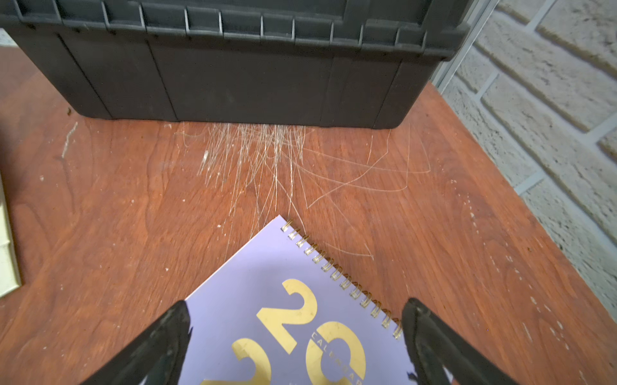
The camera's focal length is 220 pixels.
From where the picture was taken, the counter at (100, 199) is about 0.187 m away.
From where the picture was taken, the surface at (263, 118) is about 0.252 m away.
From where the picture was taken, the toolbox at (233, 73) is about 0.205 m away.
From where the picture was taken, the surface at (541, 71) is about 0.238 m away.
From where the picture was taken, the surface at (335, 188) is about 0.222 m away.
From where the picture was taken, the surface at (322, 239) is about 0.188 m away.
